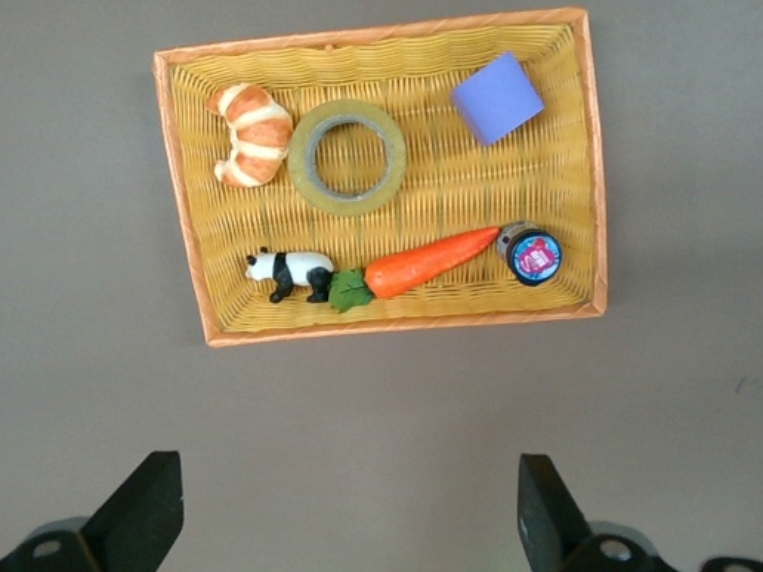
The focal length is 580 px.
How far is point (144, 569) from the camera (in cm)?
12.7
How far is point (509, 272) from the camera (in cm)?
59.4
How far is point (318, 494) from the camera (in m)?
0.665
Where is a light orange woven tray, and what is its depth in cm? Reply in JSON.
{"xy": [540, 176], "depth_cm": 58.2}
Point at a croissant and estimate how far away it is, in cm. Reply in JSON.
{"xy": [258, 121], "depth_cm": 54.1}
